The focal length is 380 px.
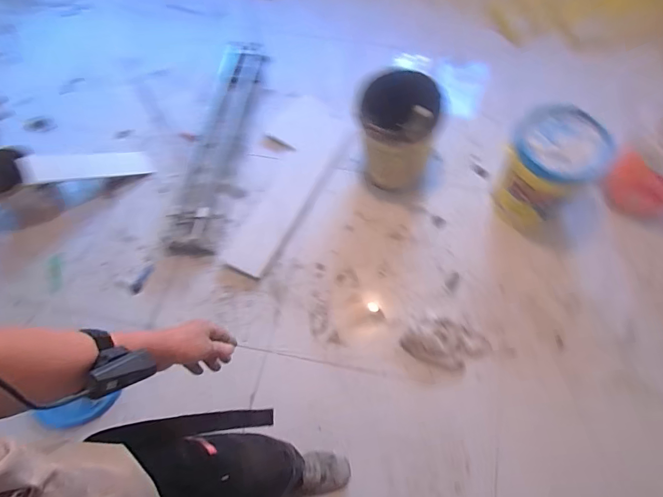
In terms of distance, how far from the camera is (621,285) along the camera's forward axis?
44.19 inches

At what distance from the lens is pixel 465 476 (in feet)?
3.341

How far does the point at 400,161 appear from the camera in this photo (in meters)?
1.250

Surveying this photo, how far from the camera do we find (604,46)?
5.757 ft

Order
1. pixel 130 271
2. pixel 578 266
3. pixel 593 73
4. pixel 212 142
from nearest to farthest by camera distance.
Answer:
1. pixel 578 266
2. pixel 130 271
3. pixel 212 142
4. pixel 593 73

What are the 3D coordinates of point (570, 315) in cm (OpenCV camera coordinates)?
(79.1, 22.2, 116.4)

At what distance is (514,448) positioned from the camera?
1021 millimetres

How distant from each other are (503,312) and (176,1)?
6.393ft

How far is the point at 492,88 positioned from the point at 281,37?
1.186 m

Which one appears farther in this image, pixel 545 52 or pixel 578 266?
pixel 545 52

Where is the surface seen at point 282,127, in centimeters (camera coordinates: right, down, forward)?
(-19.0, -49.2, 156.2)

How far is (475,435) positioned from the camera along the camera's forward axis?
41.97 inches

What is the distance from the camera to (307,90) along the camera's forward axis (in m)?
1.653

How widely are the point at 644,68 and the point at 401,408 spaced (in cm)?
194.3

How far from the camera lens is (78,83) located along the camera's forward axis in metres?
1.682

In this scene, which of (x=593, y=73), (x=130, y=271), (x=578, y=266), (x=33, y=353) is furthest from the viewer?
(x=593, y=73)

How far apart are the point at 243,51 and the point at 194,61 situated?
22.8 centimetres

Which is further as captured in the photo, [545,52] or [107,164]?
[545,52]

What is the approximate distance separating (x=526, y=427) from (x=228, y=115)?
1530mm

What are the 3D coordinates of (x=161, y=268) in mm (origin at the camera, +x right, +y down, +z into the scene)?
(-580, 69, 1381)

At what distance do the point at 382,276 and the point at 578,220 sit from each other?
686 millimetres

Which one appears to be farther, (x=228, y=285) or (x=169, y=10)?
(x=169, y=10)

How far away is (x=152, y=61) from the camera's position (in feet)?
5.664
